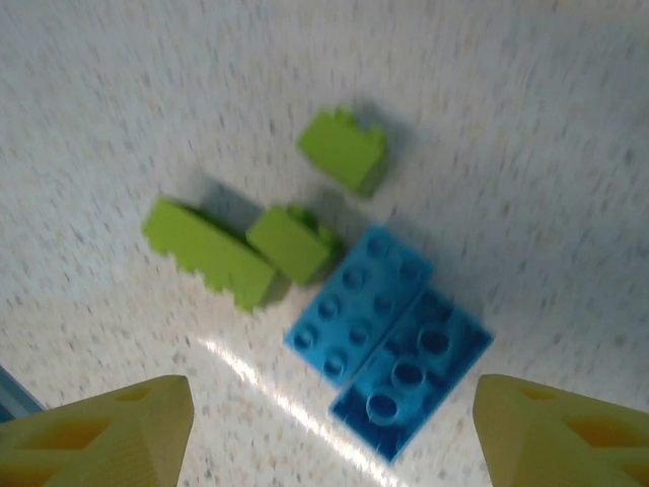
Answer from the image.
Is the studded blue brick at pixel (381,276) off the gripper's direction of travel by a distance of at most 1 cm? True or false?
=> False.
If the robot picked up the studded blue brick at pixel (381,276), which way would it have to carry it in the image to reach the small green brick at pixel (348,152), down or up?
=> up
